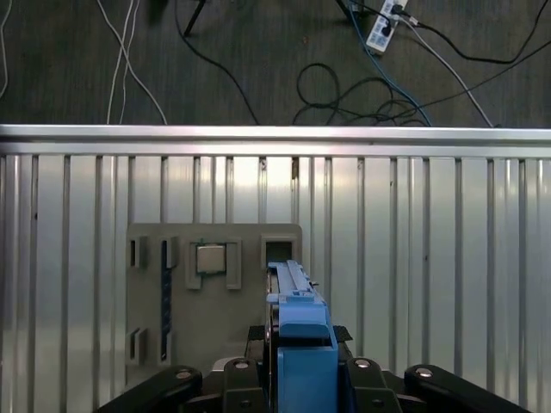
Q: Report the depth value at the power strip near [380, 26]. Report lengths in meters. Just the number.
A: 1.24
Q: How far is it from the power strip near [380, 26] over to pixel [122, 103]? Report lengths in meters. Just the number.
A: 1.00
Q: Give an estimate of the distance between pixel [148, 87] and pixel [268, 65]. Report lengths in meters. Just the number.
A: 0.45
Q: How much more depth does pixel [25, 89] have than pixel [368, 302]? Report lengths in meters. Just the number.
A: 0.86
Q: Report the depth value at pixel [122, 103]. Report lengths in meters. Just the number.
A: 1.26
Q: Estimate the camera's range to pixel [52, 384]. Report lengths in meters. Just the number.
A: 0.41
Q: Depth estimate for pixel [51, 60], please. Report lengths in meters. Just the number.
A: 1.27
